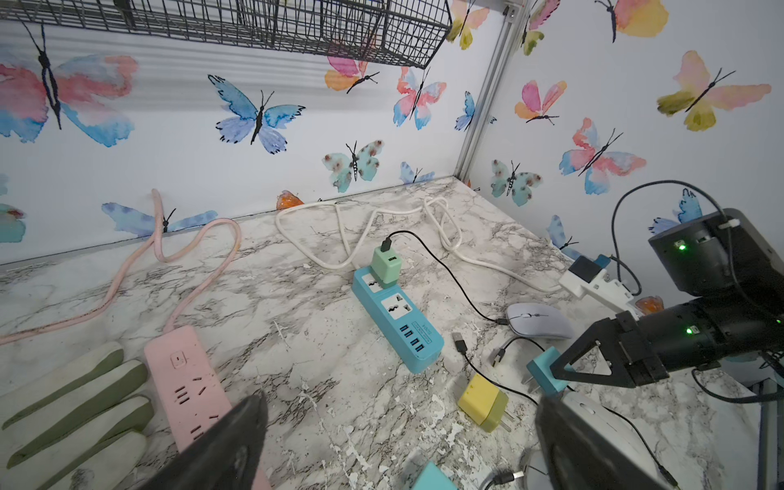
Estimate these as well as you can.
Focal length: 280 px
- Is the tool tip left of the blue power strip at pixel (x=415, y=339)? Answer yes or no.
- Yes
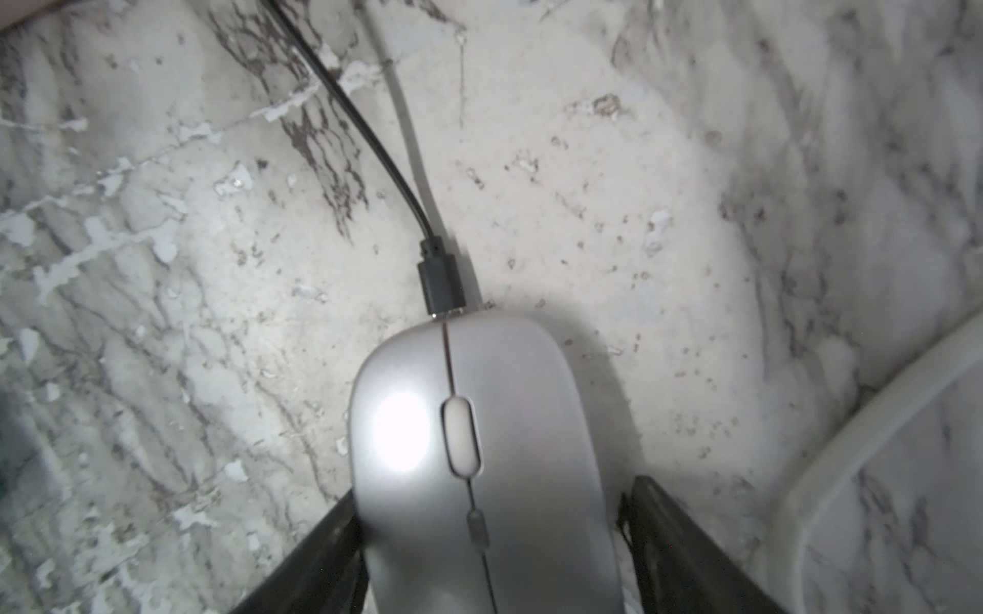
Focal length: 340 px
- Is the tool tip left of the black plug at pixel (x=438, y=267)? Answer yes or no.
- No
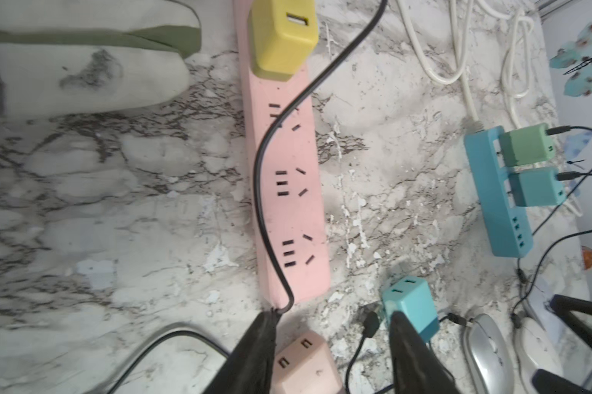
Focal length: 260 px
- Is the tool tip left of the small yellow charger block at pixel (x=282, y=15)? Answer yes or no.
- No
